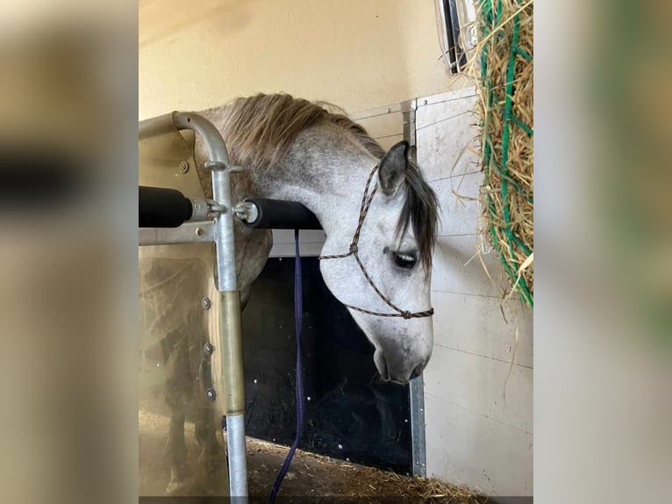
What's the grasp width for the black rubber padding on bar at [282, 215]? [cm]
That'd be about 7.9 cm.

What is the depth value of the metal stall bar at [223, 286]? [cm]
The camera is 127.3 cm from the metal stall bar at [223, 286].

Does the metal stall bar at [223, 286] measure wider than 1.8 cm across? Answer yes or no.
yes

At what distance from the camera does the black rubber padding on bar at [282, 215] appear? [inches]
It's 62.9 in away.

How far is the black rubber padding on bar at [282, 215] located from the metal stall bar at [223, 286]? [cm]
approx 38.7 cm

